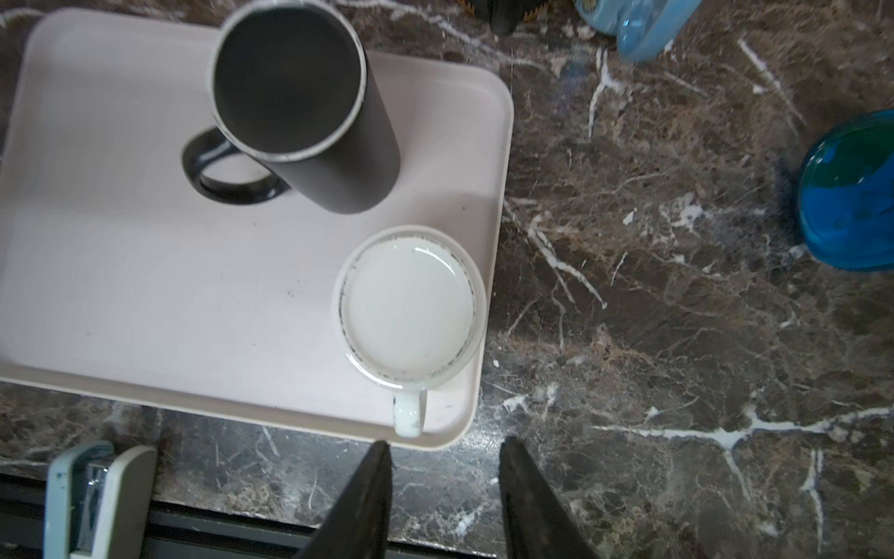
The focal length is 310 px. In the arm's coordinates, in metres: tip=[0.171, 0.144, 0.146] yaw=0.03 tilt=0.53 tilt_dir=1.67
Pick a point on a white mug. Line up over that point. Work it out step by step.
White mug: at (410, 310)
Going straight down, the gripper lands at: (450, 359)
Gap right in the image ≈ -0.019 m
Gap up in the image ≈ 0.038 m
Image right, in the arm's axes = (cos(yaw), sin(yaw)) = (cos(0.03), sin(0.03)) = (1.000, 0.030)
Image up, in the arm's axes = (-sin(yaw), cos(yaw)) = (-0.030, 1.000)
Move = gap right · image right + gap up · image up = -0.019 · (1.000, 0.030) + 0.038 · (-0.030, 1.000) = (-0.020, 0.037) m
New position = tip + move = (0.171, 0.144) + (-0.020, 0.037) = (0.151, 0.181) m
Distance to move = √((-0.020)² + 0.037²) = 0.042 m
Lined up already (within 0.02 m)? 0.042 ≥ 0.02, so no
